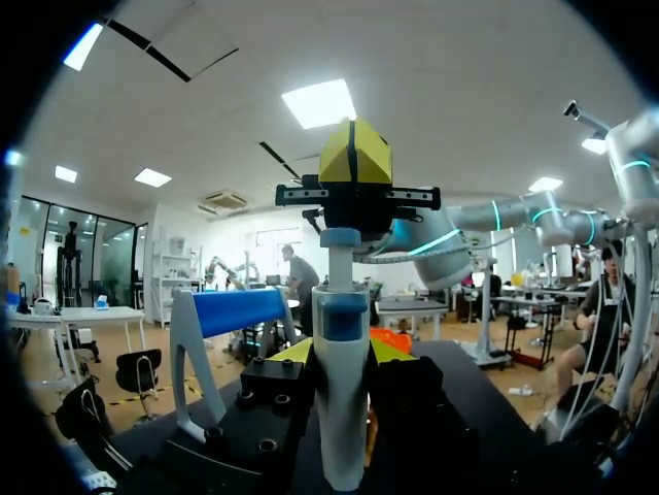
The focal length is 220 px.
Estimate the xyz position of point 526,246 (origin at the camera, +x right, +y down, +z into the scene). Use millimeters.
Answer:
(5311, -322, 4545)

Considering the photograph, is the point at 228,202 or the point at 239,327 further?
the point at 228,202

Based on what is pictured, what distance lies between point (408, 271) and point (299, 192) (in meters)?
5.49

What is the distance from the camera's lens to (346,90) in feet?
4.83

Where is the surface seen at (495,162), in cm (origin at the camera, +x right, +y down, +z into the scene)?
(232.5, -143.2, 242.5)

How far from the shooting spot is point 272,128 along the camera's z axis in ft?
6.54

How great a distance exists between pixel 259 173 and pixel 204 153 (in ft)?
3.21

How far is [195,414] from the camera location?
296 mm

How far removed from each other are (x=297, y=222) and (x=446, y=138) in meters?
4.23

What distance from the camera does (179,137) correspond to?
175.1cm

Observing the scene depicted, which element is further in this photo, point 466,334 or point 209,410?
point 466,334

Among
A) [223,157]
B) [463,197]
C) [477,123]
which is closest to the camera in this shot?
[477,123]

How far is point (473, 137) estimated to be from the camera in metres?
2.00

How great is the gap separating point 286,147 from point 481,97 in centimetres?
228.6

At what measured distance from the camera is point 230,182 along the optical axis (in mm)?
3131

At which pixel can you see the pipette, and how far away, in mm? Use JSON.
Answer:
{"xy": [340, 392], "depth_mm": 95}

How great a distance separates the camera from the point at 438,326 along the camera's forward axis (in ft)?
6.46

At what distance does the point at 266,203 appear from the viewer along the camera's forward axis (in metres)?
4.32
